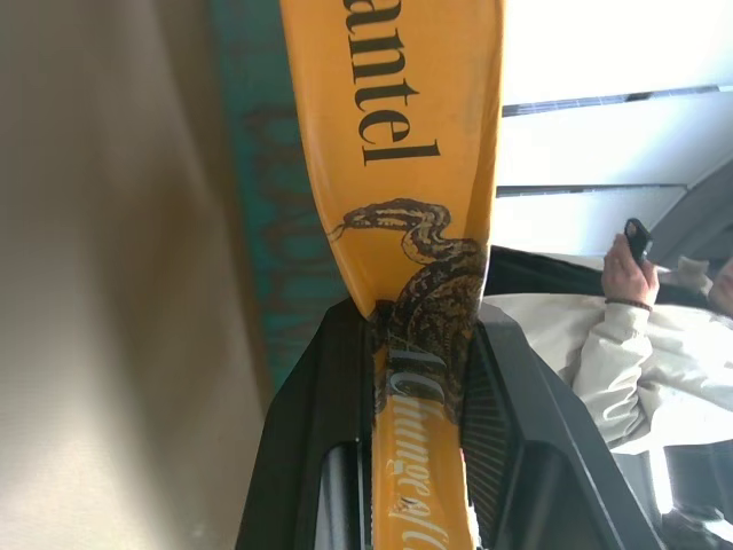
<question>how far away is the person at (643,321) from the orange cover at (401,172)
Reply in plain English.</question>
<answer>The actual distance between the orange cover at (401,172) and the person at (643,321) is close to 35.0 inches.</answer>
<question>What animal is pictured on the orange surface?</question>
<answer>A snake</answer>
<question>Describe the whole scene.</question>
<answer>A dark gripper is closed around an orange book with a snake picture and printed words on it. A blurry teal object with lettering is beside it, next to a plain brownish surface. On the right, a person in a light-coloured top holds a small dark object near white panels.</answer>
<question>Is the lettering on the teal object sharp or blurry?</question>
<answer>Blurry</answer>
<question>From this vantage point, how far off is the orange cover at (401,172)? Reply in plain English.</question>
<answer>The distance between the camera and the orange cover at (401,172) comes out to 2.7 inches.</answer>
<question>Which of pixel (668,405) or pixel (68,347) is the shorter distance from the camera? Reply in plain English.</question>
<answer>Comparing how far pixel (668,405) and pixel (68,347) are from the camera, the nearer is pixel (68,347).</answer>
